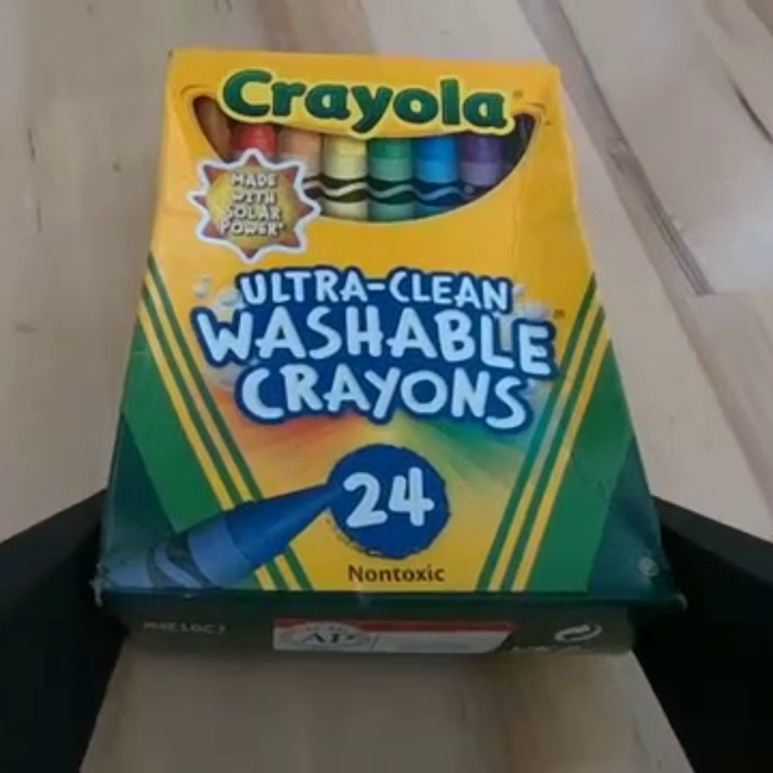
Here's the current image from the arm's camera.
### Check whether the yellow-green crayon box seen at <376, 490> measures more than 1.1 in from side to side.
yes

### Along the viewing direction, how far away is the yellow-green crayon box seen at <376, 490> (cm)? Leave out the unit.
8.6

